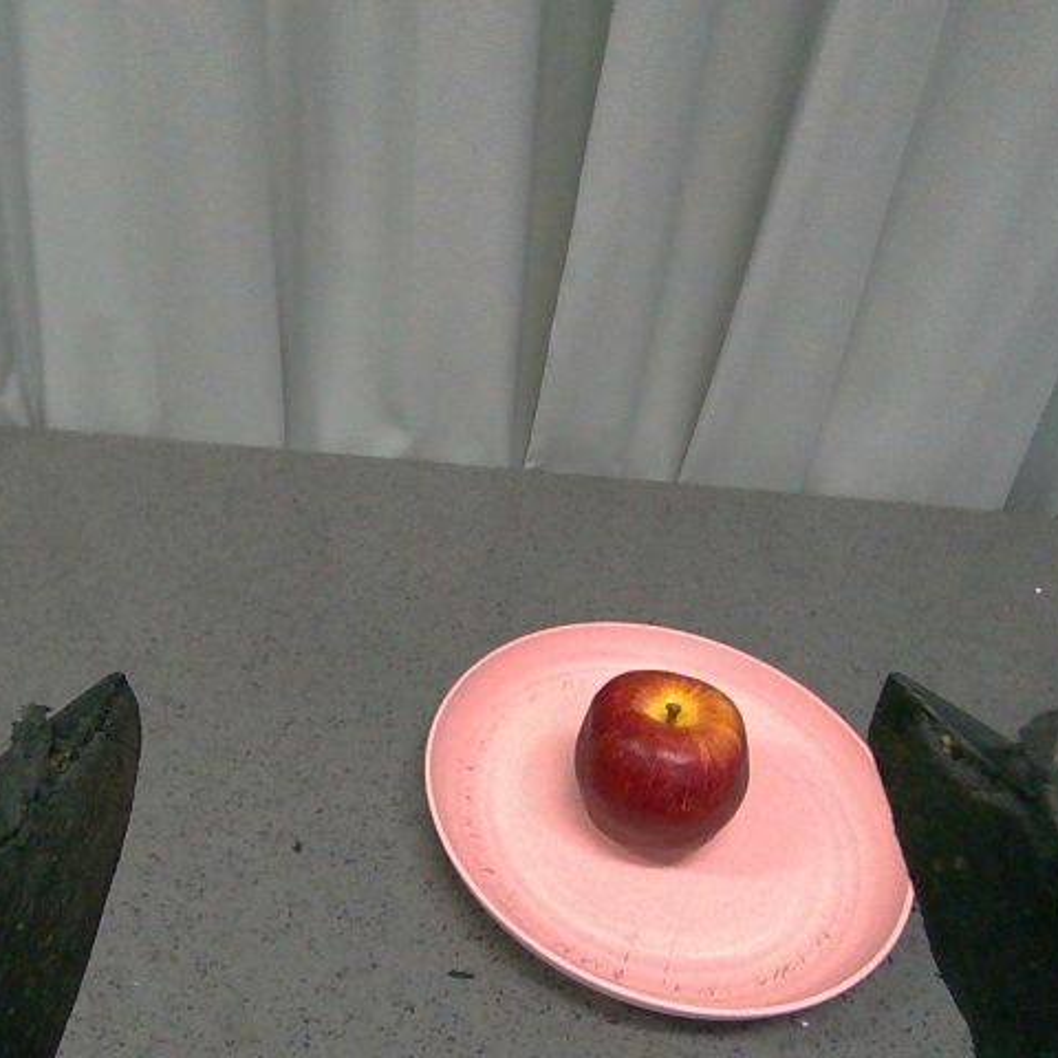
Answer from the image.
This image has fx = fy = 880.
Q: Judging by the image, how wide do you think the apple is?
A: 7.3 centimetres.
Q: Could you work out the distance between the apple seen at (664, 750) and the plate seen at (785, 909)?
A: 9.8 centimetres.
